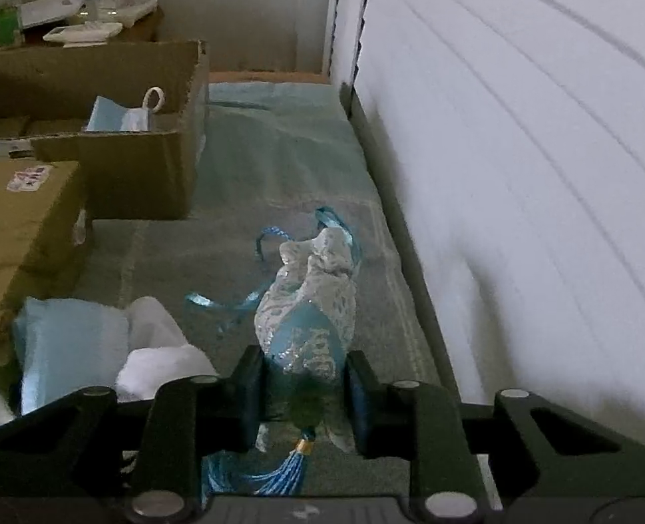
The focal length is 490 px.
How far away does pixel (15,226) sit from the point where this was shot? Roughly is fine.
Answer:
The distance between the lens and pixel (15,226) is 194 mm.
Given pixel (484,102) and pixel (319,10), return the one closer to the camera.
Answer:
Between pixel (484,102) and pixel (319,10), the one more in the foreground is pixel (484,102).
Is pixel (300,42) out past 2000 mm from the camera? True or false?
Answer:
false
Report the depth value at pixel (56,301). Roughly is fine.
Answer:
Pixel (56,301) is at a depth of 181 mm.
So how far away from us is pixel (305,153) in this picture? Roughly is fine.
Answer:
The distance between the lens and pixel (305,153) is 355 mm.
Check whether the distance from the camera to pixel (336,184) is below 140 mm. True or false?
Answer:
false
